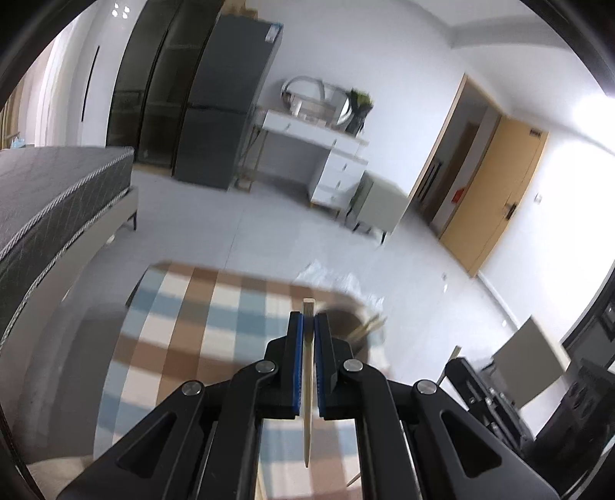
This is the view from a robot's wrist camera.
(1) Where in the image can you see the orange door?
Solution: <496, 200>
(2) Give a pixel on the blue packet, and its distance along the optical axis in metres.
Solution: blue packet not found
